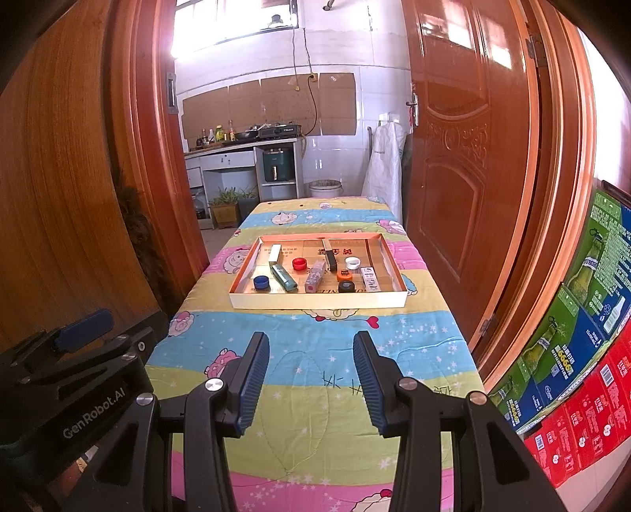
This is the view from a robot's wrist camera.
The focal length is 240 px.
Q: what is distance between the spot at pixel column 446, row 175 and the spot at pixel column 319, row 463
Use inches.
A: 39.3 inches
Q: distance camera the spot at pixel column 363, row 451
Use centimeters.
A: 20.3 centimeters
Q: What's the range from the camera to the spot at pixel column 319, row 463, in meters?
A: 0.196 meters
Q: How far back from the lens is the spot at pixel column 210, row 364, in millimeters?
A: 309 millimeters
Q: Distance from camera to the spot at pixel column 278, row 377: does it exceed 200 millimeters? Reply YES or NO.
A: YES
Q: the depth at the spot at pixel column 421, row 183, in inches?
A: 42.0 inches
